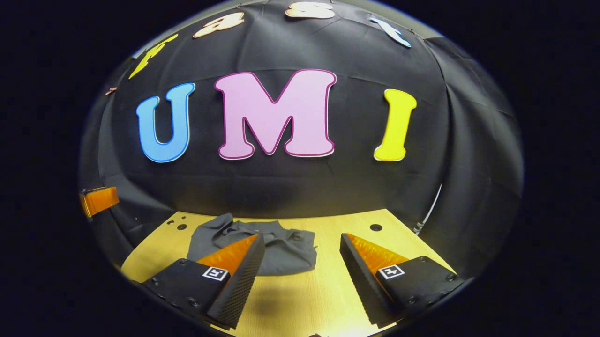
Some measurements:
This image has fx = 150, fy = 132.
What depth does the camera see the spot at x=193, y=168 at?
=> That's 17.8 inches.
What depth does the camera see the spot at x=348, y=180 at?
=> That's 21.3 inches.
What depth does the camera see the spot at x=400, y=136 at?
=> That's 18.2 inches.
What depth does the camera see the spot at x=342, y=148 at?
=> That's 18.5 inches.
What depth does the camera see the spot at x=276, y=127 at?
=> That's 16.3 inches.
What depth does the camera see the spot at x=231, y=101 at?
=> That's 14.1 inches.
